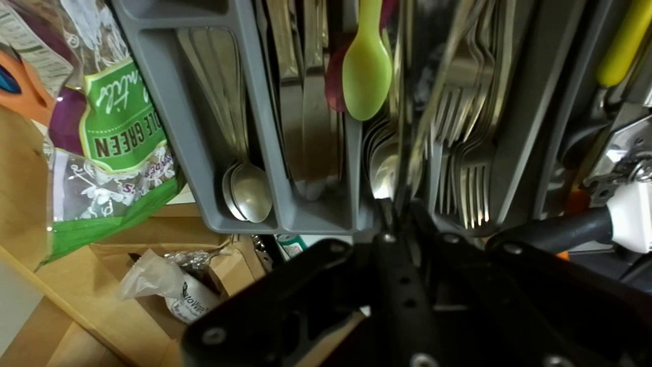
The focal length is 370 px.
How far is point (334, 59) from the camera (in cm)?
24.5
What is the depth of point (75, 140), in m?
0.219
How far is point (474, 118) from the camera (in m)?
0.262
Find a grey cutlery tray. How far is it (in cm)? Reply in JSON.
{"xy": [338, 214], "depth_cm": 33.4}
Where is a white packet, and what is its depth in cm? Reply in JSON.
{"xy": [155, 277], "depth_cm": 35.5}
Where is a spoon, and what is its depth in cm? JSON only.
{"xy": [368, 62], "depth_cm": 23.3}
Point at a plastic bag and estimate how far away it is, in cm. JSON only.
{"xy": [114, 180], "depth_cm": 24.3}
